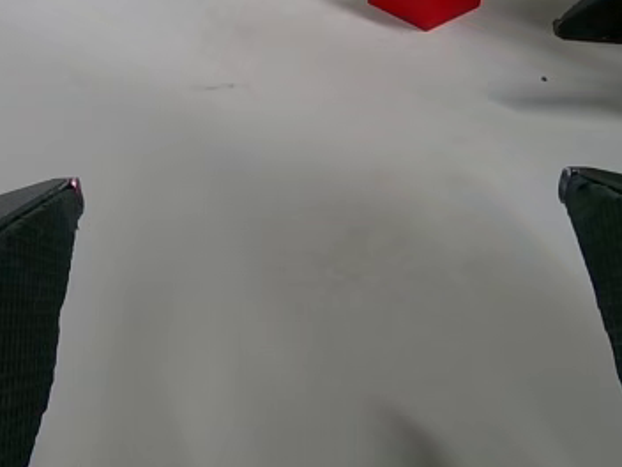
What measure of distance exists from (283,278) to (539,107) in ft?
0.342

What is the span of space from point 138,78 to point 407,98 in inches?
3.59

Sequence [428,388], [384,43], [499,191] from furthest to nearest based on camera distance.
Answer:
[384,43] → [499,191] → [428,388]

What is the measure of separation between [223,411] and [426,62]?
14.6 centimetres

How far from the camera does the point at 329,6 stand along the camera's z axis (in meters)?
0.268

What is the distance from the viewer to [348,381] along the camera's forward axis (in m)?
0.148

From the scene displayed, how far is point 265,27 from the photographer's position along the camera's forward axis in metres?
0.256

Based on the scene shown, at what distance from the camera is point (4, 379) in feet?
0.237

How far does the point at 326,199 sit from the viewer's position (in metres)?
0.189

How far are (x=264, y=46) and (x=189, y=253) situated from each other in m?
0.104

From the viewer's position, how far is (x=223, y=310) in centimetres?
16.1

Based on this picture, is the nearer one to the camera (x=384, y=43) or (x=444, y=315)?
(x=444, y=315)

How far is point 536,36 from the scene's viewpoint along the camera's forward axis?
24.8 cm

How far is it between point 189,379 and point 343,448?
0.035m

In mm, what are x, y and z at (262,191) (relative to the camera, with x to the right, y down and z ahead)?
(-13, -12, 191)

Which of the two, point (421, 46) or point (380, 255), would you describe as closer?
point (380, 255)

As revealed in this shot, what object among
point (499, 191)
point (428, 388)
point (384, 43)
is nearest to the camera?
point (428, 388)

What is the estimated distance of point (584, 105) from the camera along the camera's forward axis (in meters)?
0.217

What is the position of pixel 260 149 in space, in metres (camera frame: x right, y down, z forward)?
(-0.015, -0.025, 0.205)

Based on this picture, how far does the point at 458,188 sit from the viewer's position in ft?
0.628

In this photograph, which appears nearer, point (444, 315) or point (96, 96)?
point (444, 315)

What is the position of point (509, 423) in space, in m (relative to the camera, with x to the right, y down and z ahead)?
(0.038, 0.036, 0.140)

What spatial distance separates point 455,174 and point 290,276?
0.193 ft
